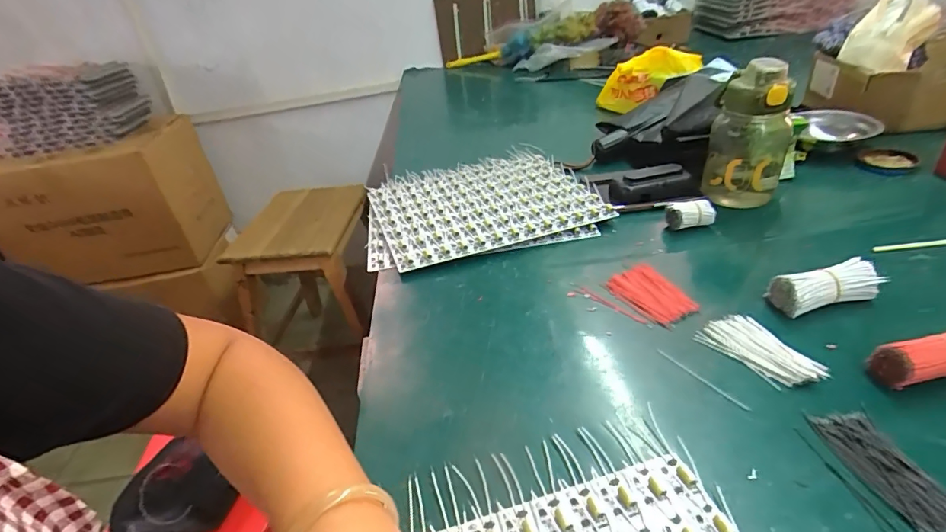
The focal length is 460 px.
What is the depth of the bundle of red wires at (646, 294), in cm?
47.1
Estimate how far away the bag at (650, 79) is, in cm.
89.3
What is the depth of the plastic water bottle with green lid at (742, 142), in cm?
58.5
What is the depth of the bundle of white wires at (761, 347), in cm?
39.8
